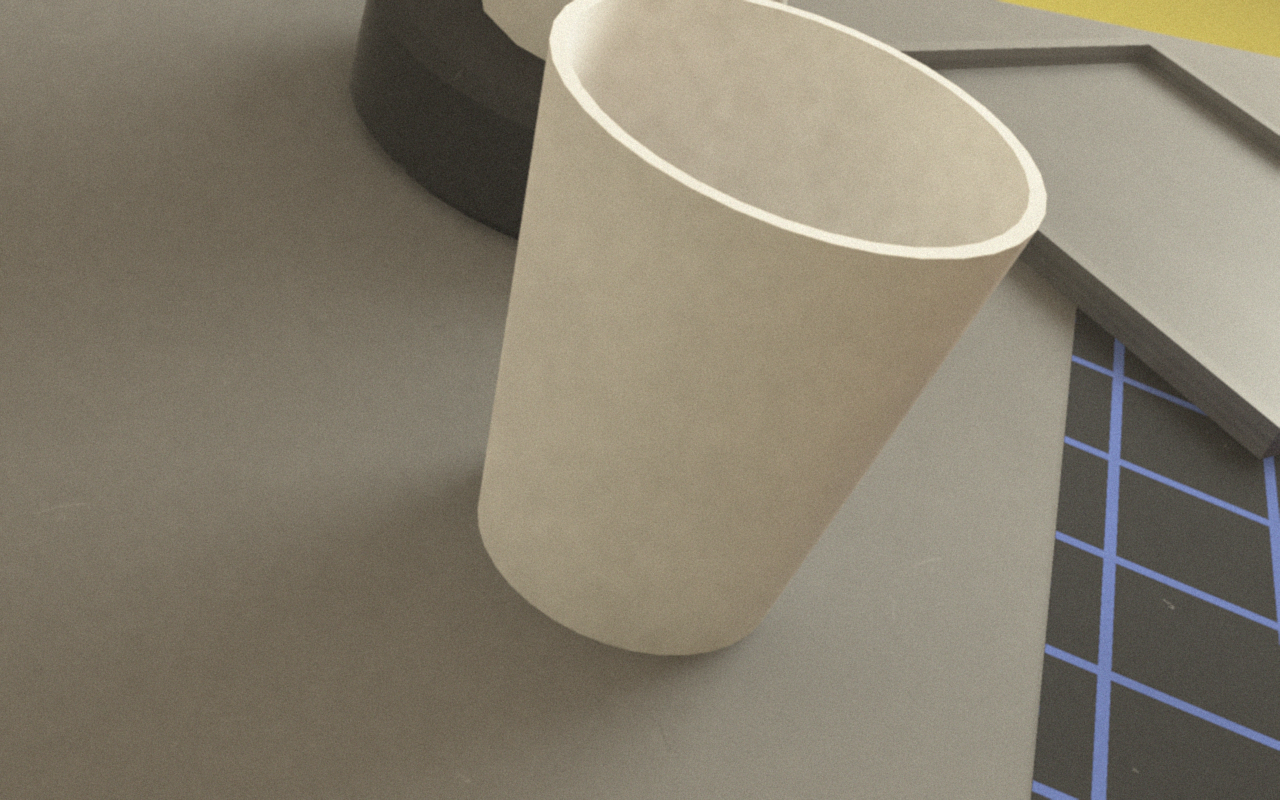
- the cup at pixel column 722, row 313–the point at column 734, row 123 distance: 7.8cm
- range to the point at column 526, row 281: 30.1cm
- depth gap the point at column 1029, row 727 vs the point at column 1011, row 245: 6.4cm
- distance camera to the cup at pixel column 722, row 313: 27.2cm
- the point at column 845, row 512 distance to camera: 38.1cm
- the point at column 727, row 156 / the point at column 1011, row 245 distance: 7.9cm
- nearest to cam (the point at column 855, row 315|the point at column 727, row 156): the point at column 855, row 315
